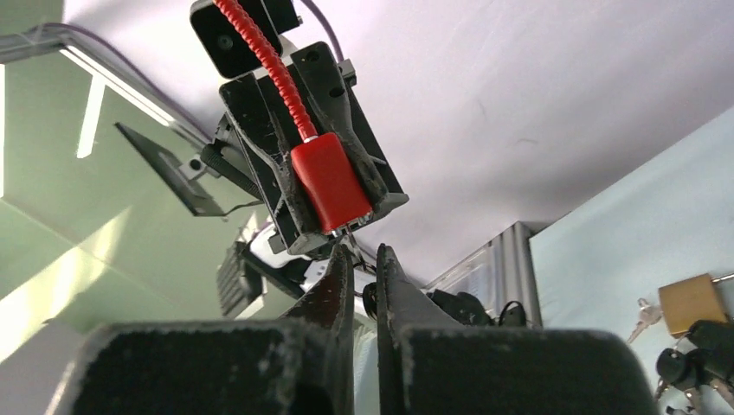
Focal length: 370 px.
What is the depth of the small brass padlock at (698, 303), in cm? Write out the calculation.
Real span ≈ 4.2 cm
Edge pixels: (691, 278), (703, 319)
Apparent span = √((703 - 691)² + (319 - 278)²) = 43 px
Depth = focal length × real span / apparent span = 370 × 4.2 / 43 = 36.1 cm
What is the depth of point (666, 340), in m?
0.36
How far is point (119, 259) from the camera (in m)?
1.16
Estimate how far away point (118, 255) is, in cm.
115.2
